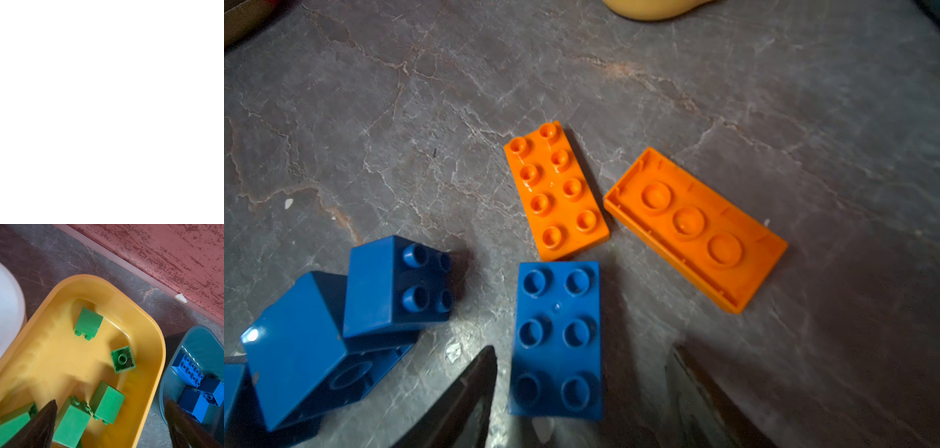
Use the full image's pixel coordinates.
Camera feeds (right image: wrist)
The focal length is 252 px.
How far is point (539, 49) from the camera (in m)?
0.16
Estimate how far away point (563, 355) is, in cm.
8.6
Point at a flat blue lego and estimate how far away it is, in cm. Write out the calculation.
Pixel: (559, 336)
Endpoints: (514, 336), (600, 341)
Size in pixels = sqrt((600 - 514)^2 + (341 - 336)^2) = 86 px
Physical size: about 3.0 cm
Depth = focal length * physical size / size in pixels = 252 * 3.0 / 86 = 8.8 cm
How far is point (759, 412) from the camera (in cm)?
9.0
